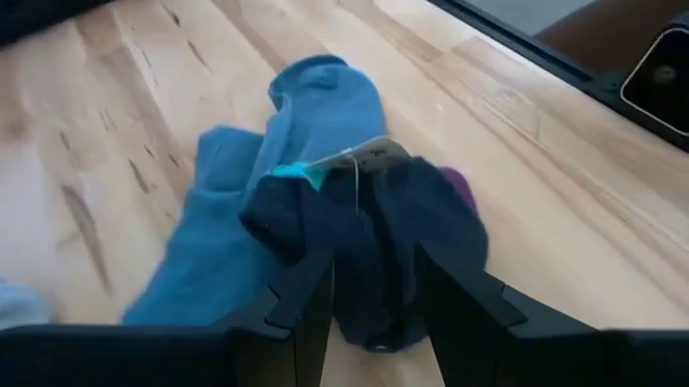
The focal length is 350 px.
(1) Guess how far the dark navy sock located at <377, 247> is from the lens. A rough figure will do.
Solution: 119 mm.
(2) What's the depth to the point at <382, 149>? A rough figure will do.
Solution: 137 mm.
(3) Can you measure the point at <242, 88> to the dark navy sock located at <377, 247>? A rough figure will do.
Solution: 196 mm.
(4) What's the distance to the point at <155, 97> from the camera position? A rough figure will do.
Solution: 271 mm.
(5) In this picture, how far from the camera is the point at <22, 276>? A rough figure will do.
Solution: 199 mm.
